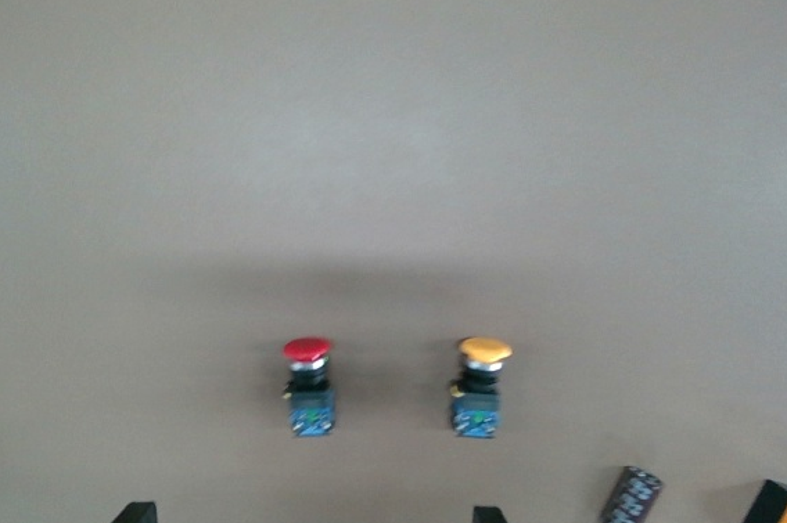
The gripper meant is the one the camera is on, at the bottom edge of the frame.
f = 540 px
Prompt: What is the current distance between the fingertips and the black cylinder at <629, 504>? In metres, please. Roughly is fine. Answer in a sentence.
Response: The separation between the fingertips and the black cylinder at <629, 504> measures 0.41 m.

